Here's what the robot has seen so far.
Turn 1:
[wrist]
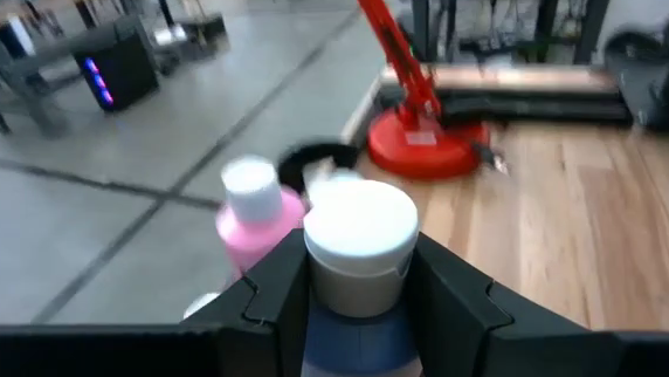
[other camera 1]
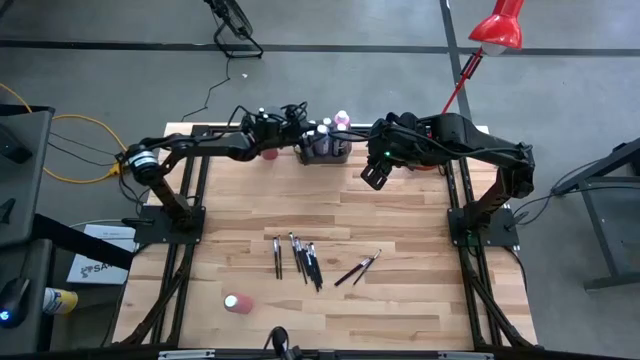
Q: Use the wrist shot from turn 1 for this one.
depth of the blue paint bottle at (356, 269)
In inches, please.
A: approx. 3.2 inches
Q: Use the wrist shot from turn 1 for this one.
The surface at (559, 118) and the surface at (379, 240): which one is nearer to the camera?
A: the surface at (379, 240)
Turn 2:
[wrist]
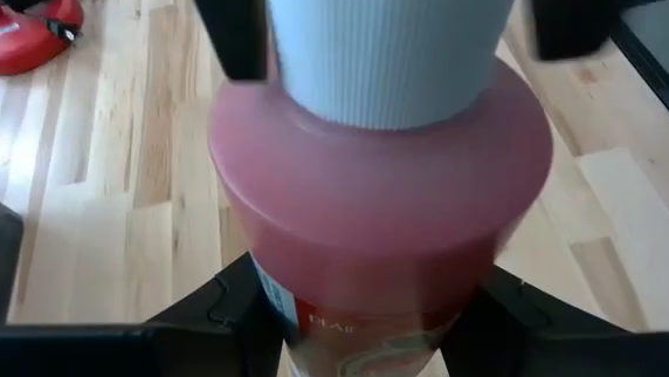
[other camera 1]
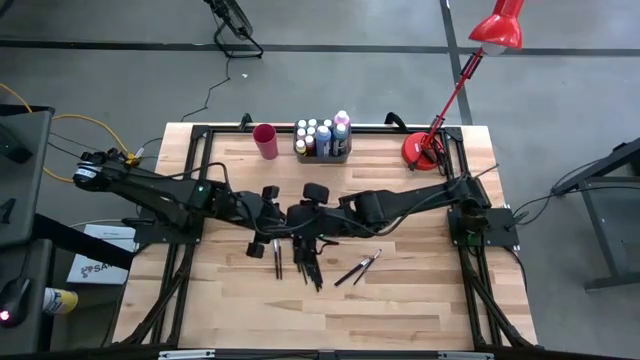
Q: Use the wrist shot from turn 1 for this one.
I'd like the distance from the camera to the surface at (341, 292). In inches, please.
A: approx. 3.4 inches
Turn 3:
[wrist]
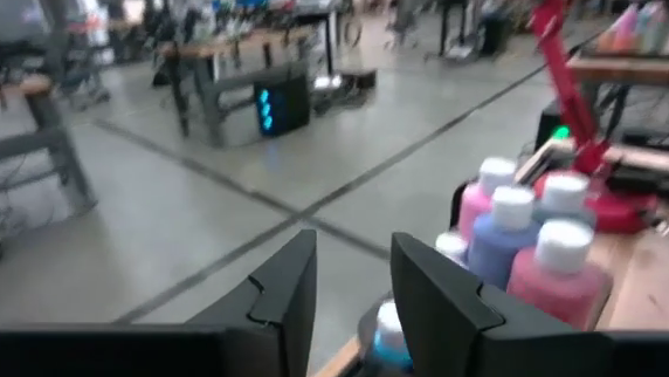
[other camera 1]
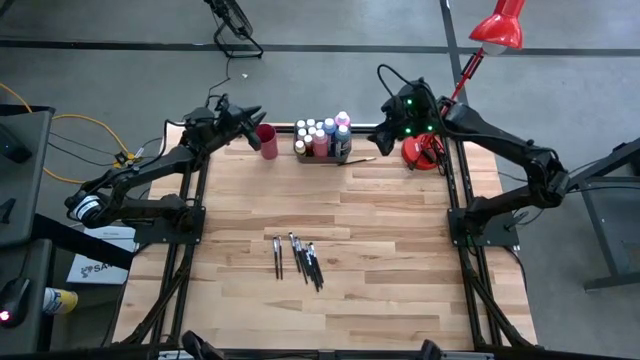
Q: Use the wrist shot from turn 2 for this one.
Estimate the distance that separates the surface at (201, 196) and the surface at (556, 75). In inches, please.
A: approx. 14.1 inches
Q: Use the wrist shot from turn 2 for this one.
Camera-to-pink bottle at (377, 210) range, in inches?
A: approx. 1.8 inches
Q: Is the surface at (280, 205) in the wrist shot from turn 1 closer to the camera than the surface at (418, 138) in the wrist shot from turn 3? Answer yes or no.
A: yes
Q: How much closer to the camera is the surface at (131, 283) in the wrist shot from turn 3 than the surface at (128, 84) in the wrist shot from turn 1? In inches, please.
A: 49.2 inches
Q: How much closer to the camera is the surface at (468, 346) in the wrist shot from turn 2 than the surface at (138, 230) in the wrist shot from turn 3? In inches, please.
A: 85.4 inches
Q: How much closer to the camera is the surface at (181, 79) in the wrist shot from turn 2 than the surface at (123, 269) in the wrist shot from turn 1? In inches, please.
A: 46.0 inches
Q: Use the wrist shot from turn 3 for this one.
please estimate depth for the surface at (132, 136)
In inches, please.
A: approx. 153.2 inches
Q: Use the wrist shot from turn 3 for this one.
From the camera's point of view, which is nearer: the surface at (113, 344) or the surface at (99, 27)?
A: the surface at (113, 344)
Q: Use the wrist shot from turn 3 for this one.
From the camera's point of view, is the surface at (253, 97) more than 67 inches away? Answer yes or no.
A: yes
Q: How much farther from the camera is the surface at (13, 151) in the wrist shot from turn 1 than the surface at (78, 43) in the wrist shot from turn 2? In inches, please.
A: 87.2 inches
